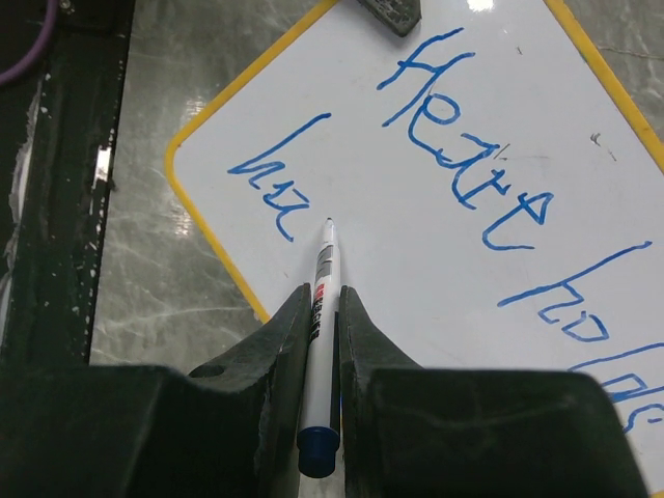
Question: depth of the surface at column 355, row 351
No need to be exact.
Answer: 89 mm

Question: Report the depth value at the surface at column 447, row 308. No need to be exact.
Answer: 217 mm

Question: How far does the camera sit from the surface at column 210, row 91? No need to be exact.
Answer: 374 mm

